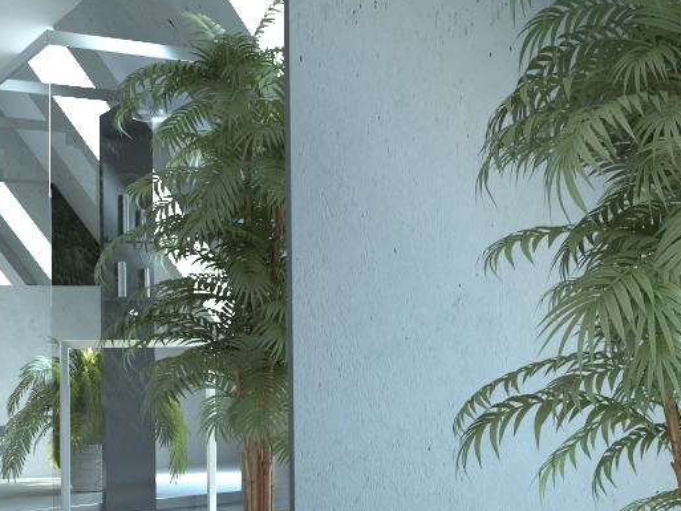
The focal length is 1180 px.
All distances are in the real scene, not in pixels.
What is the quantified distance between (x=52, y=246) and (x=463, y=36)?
4.01 feet

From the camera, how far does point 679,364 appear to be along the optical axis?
1.72m

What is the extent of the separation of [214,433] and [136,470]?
199 mm

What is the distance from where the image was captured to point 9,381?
2.59m

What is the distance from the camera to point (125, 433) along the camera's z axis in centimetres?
269

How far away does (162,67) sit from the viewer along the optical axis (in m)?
2.79

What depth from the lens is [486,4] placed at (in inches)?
126

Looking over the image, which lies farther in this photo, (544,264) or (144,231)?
(544,264)

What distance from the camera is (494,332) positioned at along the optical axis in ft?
10.3

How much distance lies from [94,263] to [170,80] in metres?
0.46

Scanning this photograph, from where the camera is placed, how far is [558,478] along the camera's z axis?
127 inches

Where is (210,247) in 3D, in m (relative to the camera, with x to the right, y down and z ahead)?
(-0.30, -0.02, 2.81)

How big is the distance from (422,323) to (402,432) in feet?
0.94

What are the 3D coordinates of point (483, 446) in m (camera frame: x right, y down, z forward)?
(0.38, 0.51, 3.11)

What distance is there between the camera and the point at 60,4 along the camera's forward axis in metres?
2.69

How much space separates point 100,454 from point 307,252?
681 millimetres

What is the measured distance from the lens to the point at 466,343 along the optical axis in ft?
10.2

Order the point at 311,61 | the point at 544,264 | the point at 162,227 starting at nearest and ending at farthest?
1. the point at 162,227
2. the point at 311,61
3. the point at 544,264

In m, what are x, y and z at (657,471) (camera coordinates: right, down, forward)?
(0.94, 0.64, 3.39)

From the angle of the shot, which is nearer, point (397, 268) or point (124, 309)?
point (124, 309)

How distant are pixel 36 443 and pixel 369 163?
105cm

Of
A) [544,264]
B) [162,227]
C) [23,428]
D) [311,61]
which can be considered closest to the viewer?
[23,428]
